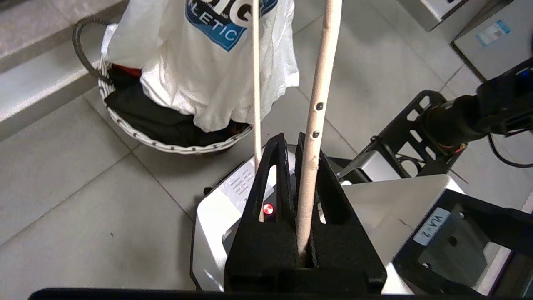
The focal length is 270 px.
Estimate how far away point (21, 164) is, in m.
0.76
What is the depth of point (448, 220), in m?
0.23
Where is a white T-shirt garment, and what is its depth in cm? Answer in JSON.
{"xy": [189, 50], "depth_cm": 44.2}
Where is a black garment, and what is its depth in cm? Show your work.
Position in the image: (169, 127)
Opposite edges: (111, 93), (221, 141)
Size in the image = sqrt((221 - 111)^2 + (141 - 93)^2) = 120 px
Real size: about 24.3 cm
Depth = focal length * real size / size in the image = 270 * 24.3 / 120 = 54.7 cm
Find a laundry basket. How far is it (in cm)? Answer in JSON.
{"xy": [98, 72], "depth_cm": 55.1}
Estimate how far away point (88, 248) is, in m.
0.77
